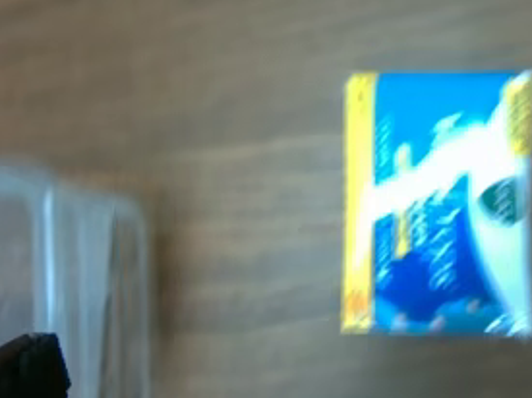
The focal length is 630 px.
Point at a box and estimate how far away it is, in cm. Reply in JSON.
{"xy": [440, 124], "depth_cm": 27.8}
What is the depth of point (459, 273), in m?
0.270
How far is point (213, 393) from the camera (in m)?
0.305
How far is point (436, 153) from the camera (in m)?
0.276
